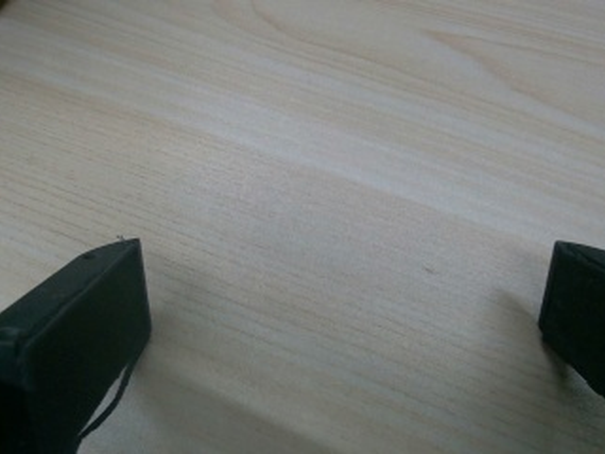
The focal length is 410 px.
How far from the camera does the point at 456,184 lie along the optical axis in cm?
11.8

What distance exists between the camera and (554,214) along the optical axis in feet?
0.372

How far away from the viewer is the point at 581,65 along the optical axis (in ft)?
0.461

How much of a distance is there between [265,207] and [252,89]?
45 mm

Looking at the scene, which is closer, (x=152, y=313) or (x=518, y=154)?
(x=152, y=313)

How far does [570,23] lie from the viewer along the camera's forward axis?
151 millimetres

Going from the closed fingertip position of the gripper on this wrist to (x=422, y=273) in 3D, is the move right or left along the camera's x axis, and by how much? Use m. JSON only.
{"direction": "right", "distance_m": 0.021}

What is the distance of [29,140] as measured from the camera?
12.5cm

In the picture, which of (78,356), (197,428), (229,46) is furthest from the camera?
(229,46)

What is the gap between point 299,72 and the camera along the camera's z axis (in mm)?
138

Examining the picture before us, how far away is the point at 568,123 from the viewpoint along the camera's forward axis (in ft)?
0.421

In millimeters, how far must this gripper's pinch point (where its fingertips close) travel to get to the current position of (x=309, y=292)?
15

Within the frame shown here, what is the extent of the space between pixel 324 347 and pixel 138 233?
0.057 m

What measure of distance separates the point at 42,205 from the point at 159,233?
0.036 m

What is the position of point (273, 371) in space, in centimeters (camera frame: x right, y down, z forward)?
(-0.7, 3.3, 9.4)

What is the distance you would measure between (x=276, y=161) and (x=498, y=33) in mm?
98

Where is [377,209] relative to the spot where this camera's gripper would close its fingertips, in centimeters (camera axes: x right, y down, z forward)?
(1.1, -1.4, 0.2)

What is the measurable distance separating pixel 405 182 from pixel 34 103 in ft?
0.395

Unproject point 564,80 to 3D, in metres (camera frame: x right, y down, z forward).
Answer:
(0.089, -0.050, 0.137)

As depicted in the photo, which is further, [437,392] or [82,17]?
[82,17]

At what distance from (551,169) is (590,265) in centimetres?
5.7

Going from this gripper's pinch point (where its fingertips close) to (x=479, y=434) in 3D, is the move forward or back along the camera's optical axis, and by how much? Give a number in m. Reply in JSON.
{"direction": "back", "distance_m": 0.024}

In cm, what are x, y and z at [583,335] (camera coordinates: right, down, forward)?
(5.3, 2.1, 7.6)

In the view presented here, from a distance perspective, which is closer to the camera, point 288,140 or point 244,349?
point 244,349

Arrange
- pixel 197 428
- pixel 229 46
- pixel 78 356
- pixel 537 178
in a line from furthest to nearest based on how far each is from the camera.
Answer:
pixel 229 46, pixel 537 178, pixel 197 428, pixel 78 356

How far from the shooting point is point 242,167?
0.396 ft

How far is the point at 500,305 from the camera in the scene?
0.332ft
